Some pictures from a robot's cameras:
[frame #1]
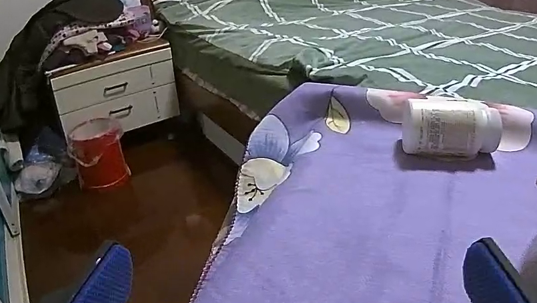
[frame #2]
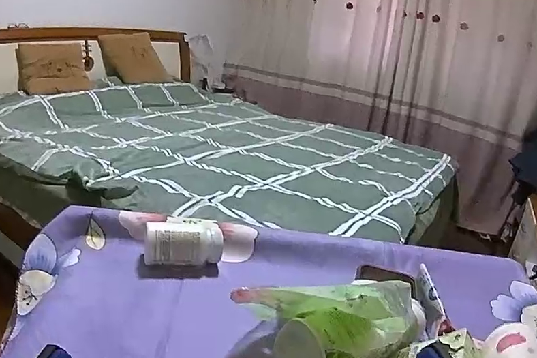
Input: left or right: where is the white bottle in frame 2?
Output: left
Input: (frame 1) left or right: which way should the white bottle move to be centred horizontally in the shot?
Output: left
